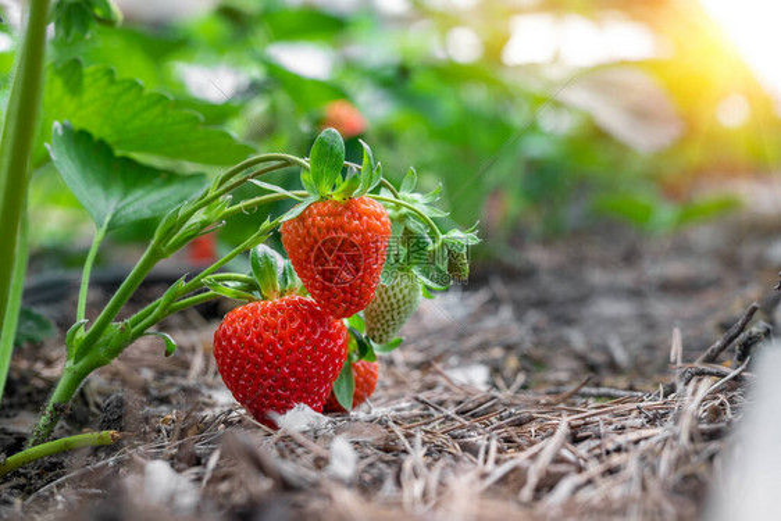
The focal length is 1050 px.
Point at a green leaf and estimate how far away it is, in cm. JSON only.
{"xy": [135, 116], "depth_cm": 35.9}
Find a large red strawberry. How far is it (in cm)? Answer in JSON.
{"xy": [280, 354], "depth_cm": 29.5}
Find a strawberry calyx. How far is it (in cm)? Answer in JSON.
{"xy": [259, 278], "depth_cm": 30.6}
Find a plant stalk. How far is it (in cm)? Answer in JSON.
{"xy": [59, 448], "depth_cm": 29.0}
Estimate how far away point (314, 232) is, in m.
0.29
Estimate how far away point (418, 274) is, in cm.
30.6
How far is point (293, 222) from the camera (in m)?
0.30
